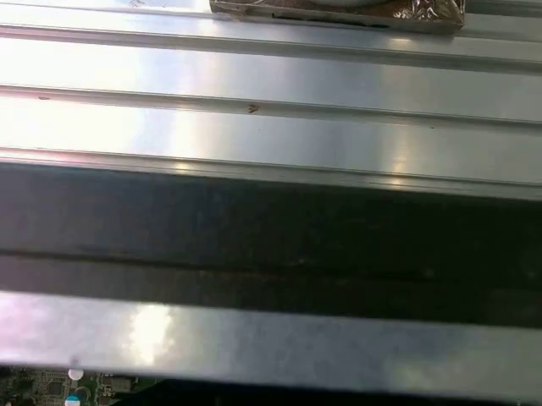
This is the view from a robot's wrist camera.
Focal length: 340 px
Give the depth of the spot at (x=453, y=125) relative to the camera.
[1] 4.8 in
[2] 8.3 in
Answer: 2
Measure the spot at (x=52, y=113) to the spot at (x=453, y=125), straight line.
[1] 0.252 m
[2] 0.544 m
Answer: 1
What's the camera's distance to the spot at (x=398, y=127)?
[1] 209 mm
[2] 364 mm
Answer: 1
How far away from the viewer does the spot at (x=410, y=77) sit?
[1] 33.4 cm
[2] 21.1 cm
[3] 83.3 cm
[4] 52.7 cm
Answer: 2
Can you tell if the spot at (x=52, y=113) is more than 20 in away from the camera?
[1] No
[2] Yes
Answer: 1
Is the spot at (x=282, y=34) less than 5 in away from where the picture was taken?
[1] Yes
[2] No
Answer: 2
